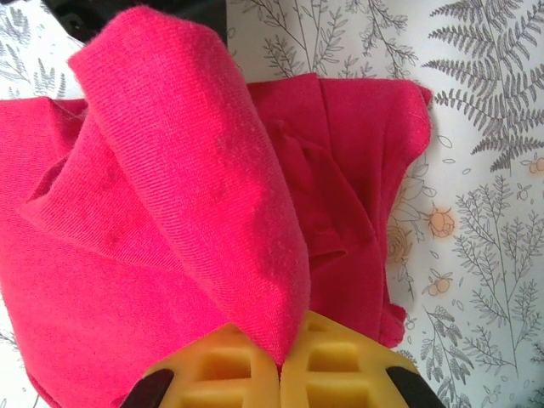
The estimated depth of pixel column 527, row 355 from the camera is 25.3 cm.
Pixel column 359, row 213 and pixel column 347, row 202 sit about 1.0 cm from each other.
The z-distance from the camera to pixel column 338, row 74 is 20.3 cm.
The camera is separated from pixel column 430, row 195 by 22.3 cm.
